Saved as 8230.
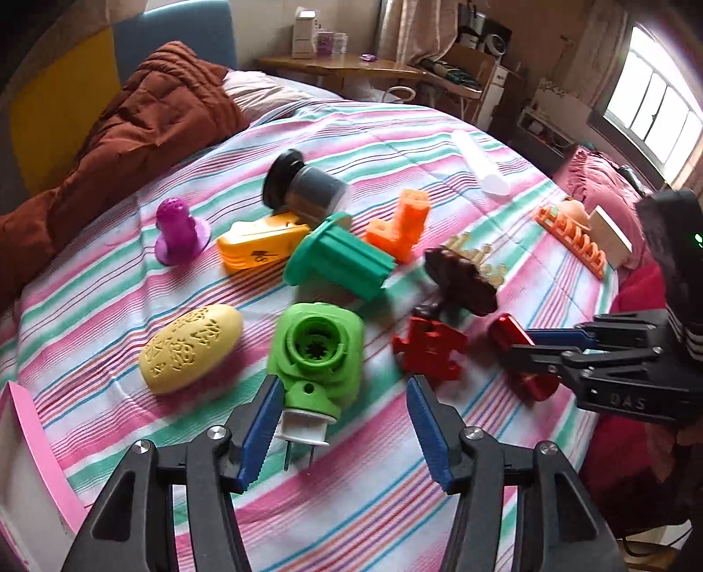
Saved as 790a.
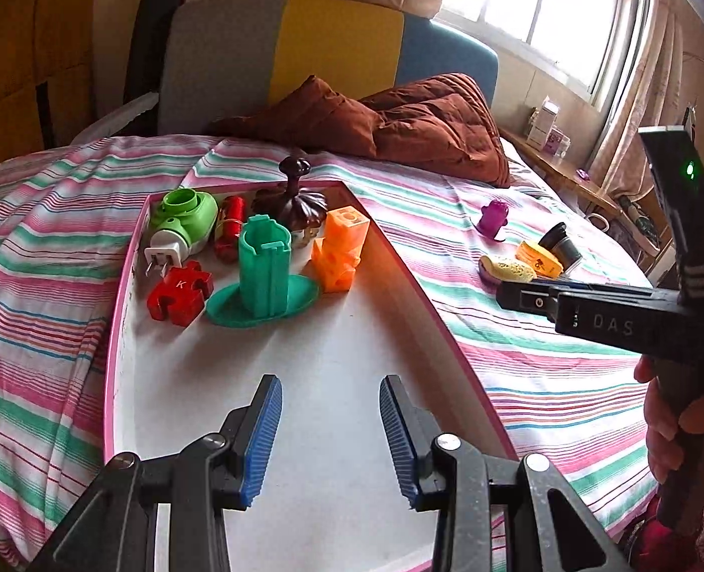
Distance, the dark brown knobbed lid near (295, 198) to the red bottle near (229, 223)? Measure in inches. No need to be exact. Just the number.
2
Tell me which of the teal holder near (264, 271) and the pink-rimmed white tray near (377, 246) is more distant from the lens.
pink-rimmed white tray
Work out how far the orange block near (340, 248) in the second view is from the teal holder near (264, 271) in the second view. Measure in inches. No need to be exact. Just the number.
2
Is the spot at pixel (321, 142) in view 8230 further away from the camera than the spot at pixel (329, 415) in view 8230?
Yes
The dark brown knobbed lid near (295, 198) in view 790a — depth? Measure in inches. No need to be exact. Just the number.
9
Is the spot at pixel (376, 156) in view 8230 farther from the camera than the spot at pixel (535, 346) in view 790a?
Yes
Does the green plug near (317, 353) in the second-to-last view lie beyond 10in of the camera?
No
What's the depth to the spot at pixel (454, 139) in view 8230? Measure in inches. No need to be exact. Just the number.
14
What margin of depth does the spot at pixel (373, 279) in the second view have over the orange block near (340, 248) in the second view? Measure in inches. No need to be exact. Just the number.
2
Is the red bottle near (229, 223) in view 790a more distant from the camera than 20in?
No
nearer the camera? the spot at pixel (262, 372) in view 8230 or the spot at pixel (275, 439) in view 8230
spot at pixel (275, 439) in view 8230
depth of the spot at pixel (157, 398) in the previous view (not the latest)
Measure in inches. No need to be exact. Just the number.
5
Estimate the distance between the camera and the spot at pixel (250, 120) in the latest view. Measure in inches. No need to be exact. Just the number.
15
